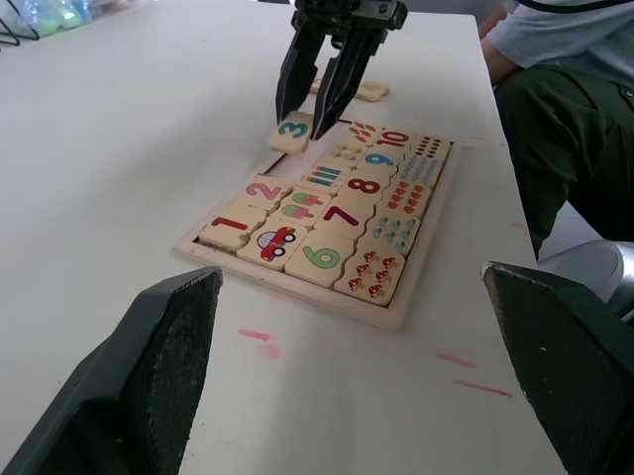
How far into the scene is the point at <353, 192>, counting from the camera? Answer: 10.0 inches.
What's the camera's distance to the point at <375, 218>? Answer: 9.3 inches.
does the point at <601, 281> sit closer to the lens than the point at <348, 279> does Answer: No.
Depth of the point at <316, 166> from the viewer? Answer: 10.9 inches.
